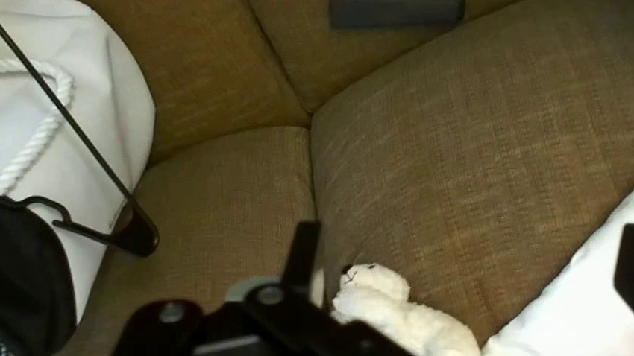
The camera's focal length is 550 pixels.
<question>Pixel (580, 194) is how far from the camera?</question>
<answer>52.1 centimeters.</answer>
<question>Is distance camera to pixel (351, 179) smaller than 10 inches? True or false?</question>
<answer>False.</answer>
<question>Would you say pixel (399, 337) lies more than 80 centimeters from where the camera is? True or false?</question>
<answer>False.</answer>
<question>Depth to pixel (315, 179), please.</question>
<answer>77.1 centimeters.</answer>
